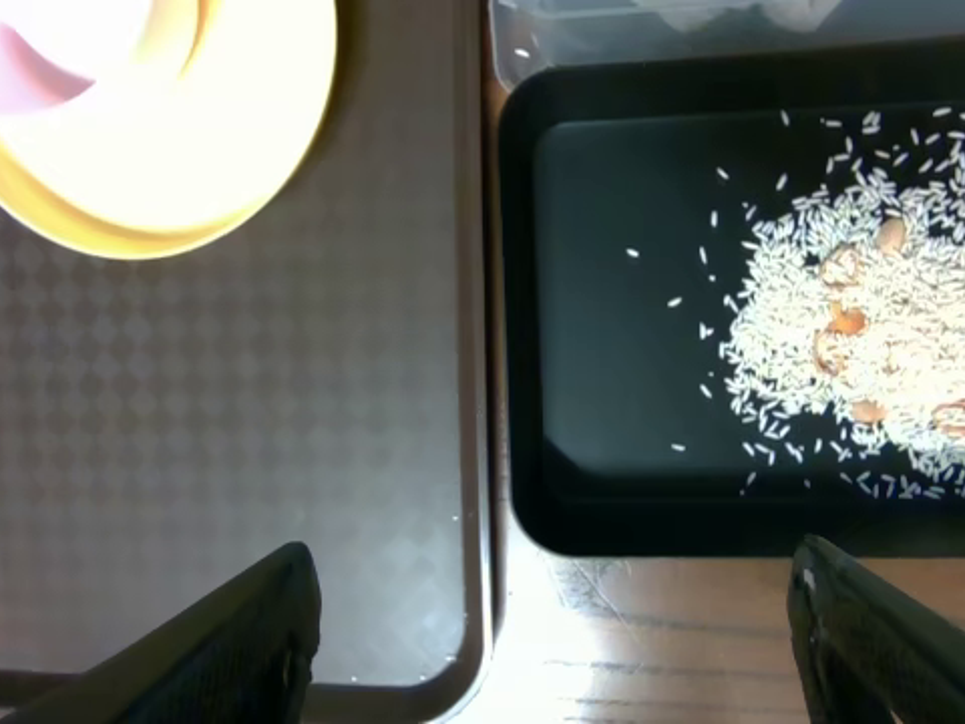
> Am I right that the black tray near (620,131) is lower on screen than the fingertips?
no
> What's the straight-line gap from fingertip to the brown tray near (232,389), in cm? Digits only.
25.6
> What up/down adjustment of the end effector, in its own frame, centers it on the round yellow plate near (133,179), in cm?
up: 2.3
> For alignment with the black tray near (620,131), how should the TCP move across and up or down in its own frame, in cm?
right: 3.2 and up: 4.4
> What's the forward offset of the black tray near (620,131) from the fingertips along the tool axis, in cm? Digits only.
22.1
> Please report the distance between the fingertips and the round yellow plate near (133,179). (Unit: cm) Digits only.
29.7
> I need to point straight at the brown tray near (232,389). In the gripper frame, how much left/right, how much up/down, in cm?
left: 14.6 and down: 6.8
